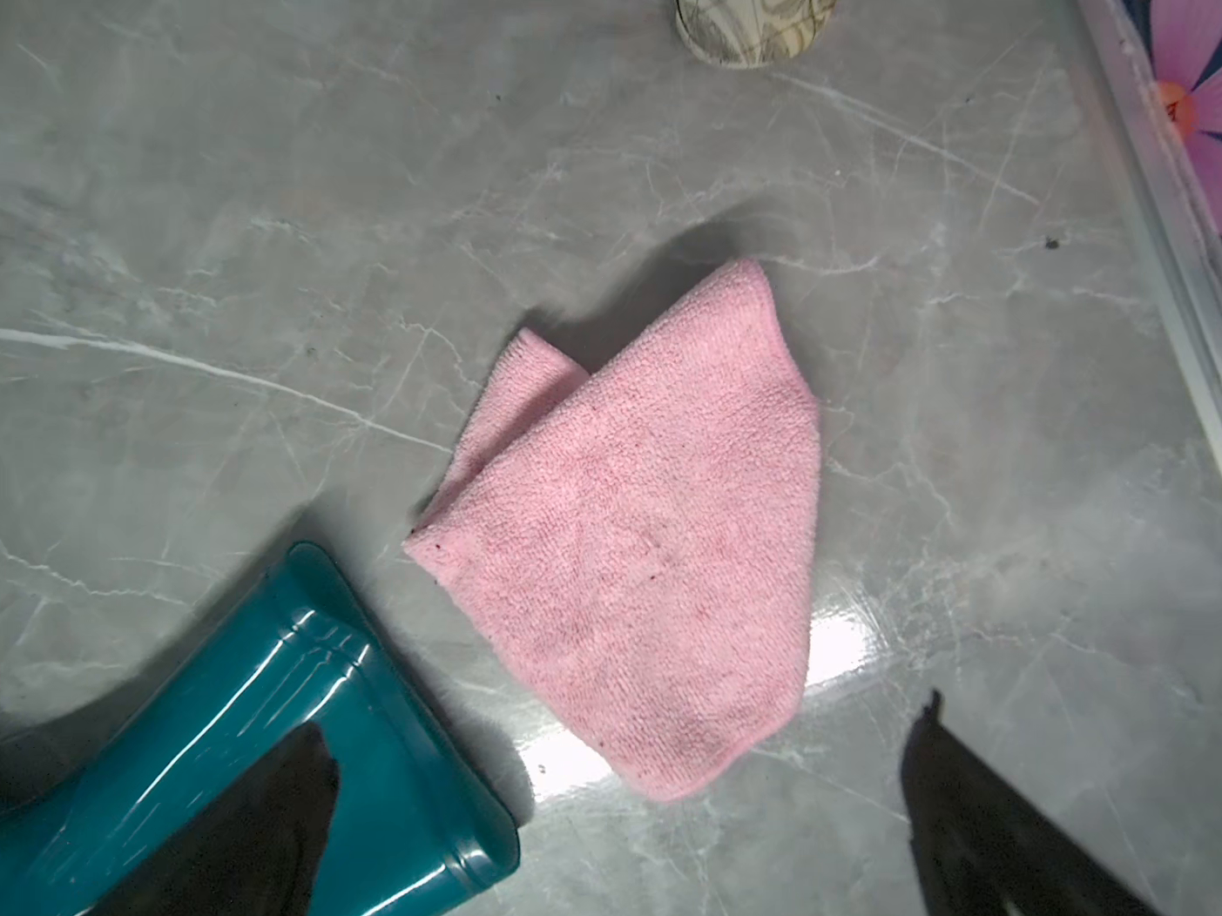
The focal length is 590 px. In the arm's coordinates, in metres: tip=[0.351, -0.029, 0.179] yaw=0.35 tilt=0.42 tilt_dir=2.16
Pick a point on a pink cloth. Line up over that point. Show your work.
Pink cloth: pixel (615, 533)
Where the gripper would land: (635, 539)
Error right in the image: about -0.008 m
Error up in the image: about 0.003 m
Image right, in the arm's axes = (cos(yaw), sin(yaw)) = (cos(0.35), sin(0.35)) = (0.939, 0.343)
Image up, in the arm's axes = (-sin(yaw), cos(yaw)) = (-0.343, 0.939)
Move = error right * image right + error up * image up = -0.008 * (0.939, 0.343) + 0.003 * (-0.343, 0.939) = (-0.009, 0.000) m
Goal = tip + move = (0.351, -0.029) + (-0.009, 0.000) = (0.342, -0.029) m
Distance to move = sqrt((-0.009)^2 + 0.000^2) = 0.009 m
Lined up before moving (within 0.02 m)? 0.009 < 0.02, so yes
